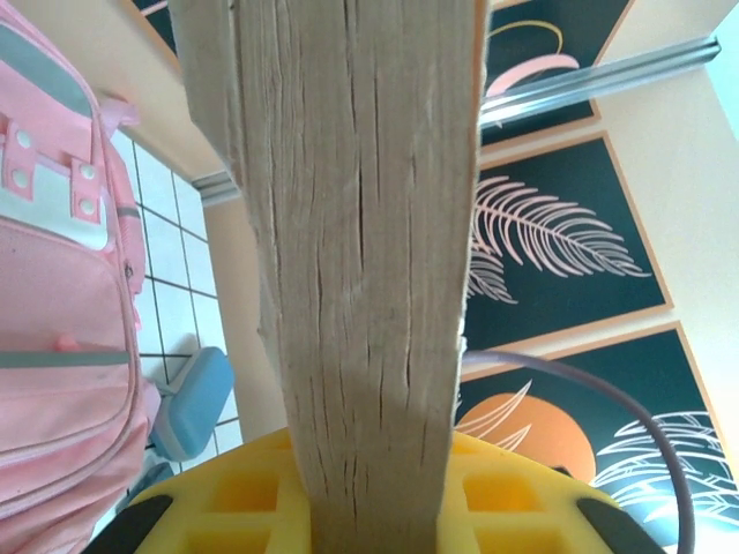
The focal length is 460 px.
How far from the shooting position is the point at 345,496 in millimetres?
63

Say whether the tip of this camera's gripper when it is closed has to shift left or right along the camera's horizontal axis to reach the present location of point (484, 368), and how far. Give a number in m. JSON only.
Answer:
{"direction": "right", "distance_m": 0.191}

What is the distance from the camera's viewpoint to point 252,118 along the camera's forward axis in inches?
2.11

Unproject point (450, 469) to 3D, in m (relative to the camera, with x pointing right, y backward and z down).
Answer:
(0.013, -0.071, 0.030)

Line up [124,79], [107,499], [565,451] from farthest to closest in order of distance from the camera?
[565,451] > [124,79] > [107,499]

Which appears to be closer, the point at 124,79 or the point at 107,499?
the point at 107,499

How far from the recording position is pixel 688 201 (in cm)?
75.3

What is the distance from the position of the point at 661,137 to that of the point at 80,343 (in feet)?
2.912

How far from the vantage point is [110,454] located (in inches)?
12.72

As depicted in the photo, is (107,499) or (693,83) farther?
(693,83)

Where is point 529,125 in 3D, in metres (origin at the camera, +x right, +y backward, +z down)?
(0.289, -0.810, -0.275)

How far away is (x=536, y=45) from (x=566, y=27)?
4.5 cm

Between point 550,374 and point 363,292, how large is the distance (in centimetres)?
75.1

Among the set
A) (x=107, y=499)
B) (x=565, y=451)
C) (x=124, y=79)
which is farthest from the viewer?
(x=565, y=451)

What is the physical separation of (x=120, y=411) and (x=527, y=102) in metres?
0.768

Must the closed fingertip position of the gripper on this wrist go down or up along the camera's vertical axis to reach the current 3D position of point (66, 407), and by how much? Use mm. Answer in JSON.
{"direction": "down", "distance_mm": 48}

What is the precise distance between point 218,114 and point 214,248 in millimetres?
797

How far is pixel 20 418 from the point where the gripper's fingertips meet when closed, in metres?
0.259

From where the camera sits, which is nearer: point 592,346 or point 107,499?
point 107,499

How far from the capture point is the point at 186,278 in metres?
0.675

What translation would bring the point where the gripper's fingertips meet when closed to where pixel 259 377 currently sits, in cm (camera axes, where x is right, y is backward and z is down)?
(-18.5, -67.9, 13.2)

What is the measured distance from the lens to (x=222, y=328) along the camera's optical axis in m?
0.761

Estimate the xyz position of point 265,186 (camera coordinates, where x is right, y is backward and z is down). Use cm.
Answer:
(-1.2, -5.5, -1.1)

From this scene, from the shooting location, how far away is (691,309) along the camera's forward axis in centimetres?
72.2

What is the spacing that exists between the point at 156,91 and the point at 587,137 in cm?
68.8

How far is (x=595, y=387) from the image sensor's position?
28.25 inches

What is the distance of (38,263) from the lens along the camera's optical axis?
0.318m
